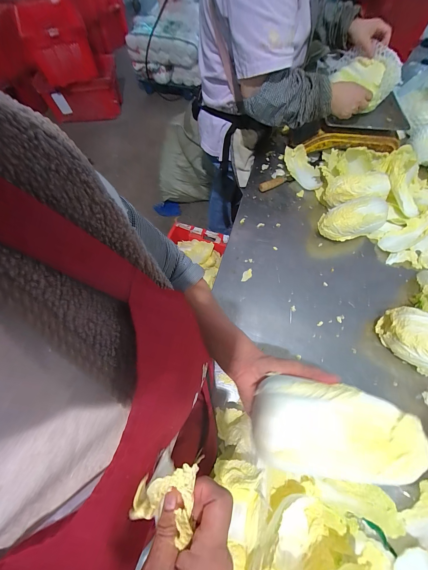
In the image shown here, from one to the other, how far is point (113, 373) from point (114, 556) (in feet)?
0.458

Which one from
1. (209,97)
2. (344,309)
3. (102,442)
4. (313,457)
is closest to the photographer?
(102,442)

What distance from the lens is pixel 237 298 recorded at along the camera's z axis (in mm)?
603

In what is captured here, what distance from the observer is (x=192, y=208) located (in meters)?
1.857

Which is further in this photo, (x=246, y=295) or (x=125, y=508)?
(x=246, y=295)

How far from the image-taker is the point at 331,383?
27.4 cm

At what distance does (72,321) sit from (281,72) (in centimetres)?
72.8

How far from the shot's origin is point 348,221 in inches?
24.01

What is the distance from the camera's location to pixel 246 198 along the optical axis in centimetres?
78.0

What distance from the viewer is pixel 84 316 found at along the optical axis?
16.6 centimetres

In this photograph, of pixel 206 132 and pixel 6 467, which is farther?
pixel 206 132

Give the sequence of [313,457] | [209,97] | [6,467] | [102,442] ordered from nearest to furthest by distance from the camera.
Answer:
[6,467], [102,442], [313,457], [209,97]

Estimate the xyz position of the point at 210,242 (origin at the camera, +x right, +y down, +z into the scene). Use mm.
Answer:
(-20, -221, 1268)

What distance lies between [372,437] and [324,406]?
47 millimetres

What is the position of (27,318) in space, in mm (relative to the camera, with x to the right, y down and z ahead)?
(-111, 20, 145)

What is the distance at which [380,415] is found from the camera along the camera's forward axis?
0.243 m

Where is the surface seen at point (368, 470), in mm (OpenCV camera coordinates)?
(141, 169, 222)

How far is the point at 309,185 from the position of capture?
2.564ft

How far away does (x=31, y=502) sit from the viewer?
5.88 inches

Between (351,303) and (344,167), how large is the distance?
0.400 meters

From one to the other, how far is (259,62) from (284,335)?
2.099 ft

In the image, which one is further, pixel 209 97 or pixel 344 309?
pixel 209 97

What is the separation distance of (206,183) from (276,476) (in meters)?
1.736
